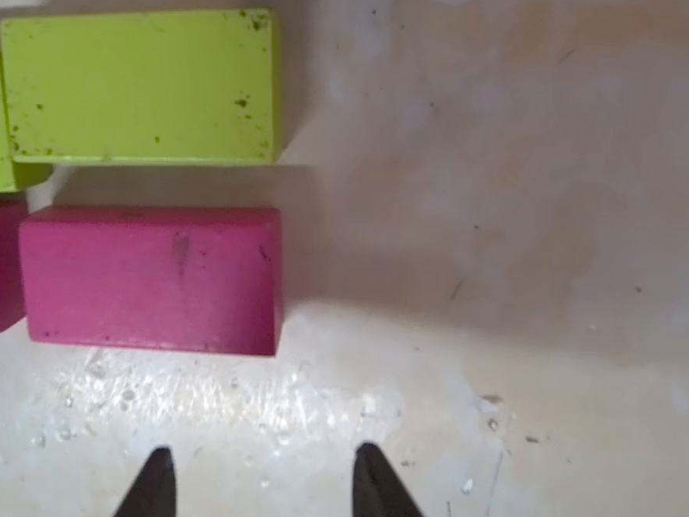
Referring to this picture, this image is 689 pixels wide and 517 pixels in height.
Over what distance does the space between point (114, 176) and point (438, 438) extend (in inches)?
3.94

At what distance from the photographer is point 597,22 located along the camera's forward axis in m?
0.113

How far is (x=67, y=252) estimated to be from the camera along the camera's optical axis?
4.36 inches

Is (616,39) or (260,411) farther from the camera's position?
(260,411)

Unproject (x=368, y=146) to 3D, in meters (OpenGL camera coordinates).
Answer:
(0.005, 0.024, -0.120)

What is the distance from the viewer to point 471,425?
0.457 ft

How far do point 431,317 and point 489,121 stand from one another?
4.4cm

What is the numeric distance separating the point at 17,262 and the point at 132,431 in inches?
2.10

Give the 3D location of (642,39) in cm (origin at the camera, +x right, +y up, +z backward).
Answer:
(5.9, 4.2, -11.5)

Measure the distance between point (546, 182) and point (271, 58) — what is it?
6.5 centimetres

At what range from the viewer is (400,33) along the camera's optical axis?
0.113 m

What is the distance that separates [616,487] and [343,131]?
0.101 metres

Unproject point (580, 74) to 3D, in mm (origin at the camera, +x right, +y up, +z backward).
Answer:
(48, 37, -116)

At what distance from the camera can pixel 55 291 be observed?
11.3 cm

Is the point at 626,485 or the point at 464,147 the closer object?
the point at 464,147

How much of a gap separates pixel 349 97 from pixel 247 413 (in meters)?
0.079

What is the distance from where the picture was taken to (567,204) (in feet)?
0.407

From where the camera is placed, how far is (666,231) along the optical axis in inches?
4.97

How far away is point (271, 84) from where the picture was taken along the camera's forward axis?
0.331 ft

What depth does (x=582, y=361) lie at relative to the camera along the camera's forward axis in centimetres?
13.5
